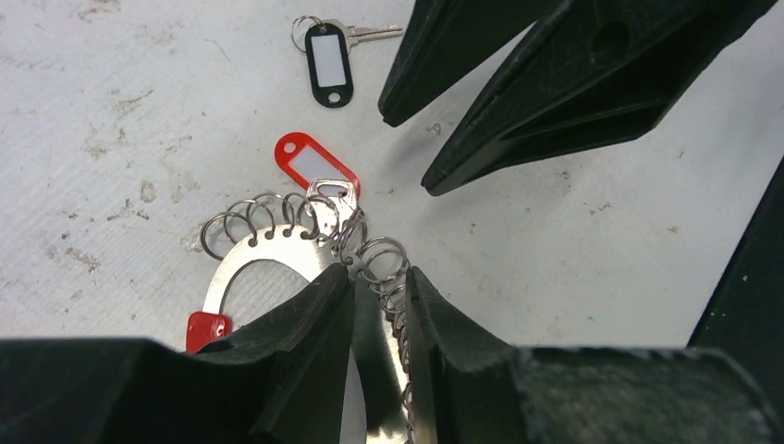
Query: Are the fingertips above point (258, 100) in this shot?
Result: Nope.
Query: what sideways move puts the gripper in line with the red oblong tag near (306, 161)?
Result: 1.5 inches to the left, approximately.
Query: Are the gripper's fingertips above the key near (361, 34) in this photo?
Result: Nope.
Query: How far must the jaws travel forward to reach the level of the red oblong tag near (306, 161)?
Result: Looks like 2.8 inches.
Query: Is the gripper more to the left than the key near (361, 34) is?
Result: nope
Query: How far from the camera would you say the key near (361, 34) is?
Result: 8.8 inches from the camera.
